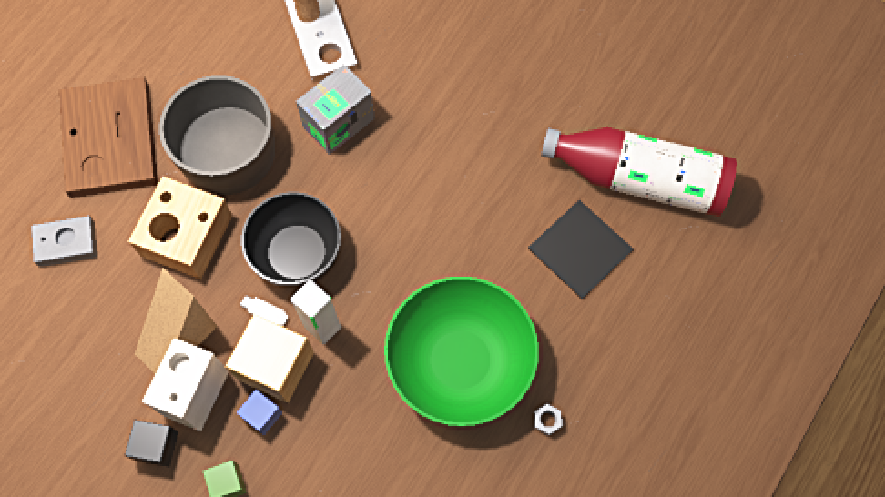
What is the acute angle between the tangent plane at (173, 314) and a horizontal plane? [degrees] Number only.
53
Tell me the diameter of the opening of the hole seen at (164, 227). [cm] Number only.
3
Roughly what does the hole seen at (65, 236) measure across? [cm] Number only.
2
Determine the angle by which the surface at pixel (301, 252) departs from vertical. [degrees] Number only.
90
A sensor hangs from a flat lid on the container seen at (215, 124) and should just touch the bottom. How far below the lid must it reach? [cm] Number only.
5
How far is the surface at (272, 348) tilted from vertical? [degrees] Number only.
90
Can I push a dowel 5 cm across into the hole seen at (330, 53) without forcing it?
No.
